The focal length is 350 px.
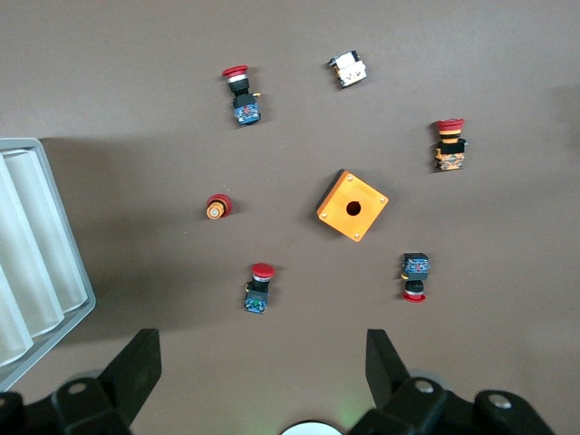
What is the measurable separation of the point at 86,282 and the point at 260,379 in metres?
0.346

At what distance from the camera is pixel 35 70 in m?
0.498

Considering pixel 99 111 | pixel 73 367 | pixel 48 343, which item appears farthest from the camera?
pixel 73 367

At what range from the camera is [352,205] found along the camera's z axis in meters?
0.509

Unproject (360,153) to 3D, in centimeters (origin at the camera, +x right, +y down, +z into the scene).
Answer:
(10.5, -10.5, 54.4)

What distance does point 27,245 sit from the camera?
0.472 m

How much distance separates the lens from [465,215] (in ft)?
1.885

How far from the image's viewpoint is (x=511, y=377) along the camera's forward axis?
2.165 feet

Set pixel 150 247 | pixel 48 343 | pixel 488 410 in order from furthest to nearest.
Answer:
pixel 150 247 → pixel 48 343 → pixel 488 410

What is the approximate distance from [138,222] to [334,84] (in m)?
0.373

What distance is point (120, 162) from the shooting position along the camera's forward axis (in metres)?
0.535

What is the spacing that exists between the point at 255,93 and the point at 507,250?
488mm

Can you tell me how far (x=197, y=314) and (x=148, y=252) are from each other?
0.441 feet

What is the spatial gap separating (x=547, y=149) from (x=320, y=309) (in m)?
0.450

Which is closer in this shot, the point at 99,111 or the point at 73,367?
the point at 99,111

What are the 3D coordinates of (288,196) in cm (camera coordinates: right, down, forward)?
(-0.6, -4.0, 55.7)

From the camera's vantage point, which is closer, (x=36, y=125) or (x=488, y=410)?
(x=488, y=410)

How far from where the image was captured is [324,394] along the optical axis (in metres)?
0.658

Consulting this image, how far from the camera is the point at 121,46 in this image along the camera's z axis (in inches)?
19.43

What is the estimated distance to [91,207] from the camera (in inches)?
21.76

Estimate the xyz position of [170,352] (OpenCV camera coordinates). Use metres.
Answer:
(-0.218, 0.233, 0.624)

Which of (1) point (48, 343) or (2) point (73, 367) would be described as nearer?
(1) point (48, 343)

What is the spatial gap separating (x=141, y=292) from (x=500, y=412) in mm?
592
